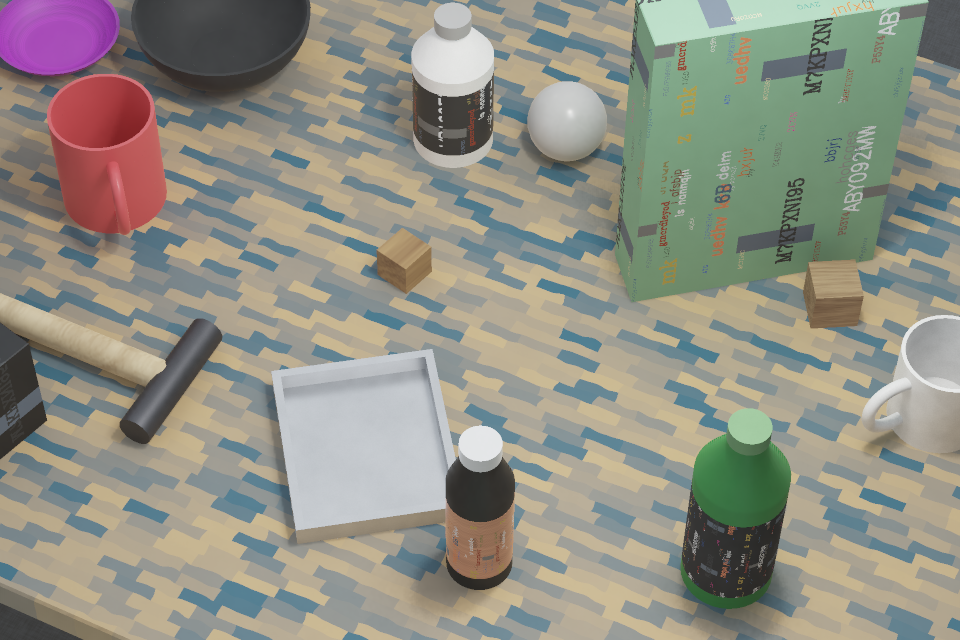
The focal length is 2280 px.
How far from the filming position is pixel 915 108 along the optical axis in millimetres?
1967

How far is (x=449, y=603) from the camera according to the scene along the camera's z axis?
1653 mm

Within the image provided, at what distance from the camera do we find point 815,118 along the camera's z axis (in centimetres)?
170.6

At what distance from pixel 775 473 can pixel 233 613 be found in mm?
405

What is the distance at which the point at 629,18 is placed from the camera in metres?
2.035

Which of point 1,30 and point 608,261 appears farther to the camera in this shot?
point 1,30

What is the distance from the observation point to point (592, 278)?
1.846 m

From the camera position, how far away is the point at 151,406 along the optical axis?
5.677 ft

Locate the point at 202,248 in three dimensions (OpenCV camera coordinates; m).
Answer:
(-0.227, -0.058, 1.863)

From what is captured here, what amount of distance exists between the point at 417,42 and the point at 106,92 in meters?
0.257

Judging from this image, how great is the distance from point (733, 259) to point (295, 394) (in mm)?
364

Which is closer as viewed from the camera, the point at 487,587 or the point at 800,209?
the point at 487,587

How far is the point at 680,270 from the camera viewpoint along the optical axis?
1812mm

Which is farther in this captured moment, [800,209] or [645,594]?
[800,209]

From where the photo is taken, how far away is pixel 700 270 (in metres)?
1.817

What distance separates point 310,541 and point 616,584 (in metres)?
0.228

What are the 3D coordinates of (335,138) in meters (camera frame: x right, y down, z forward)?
(-0.123, -0.154, 1.941)
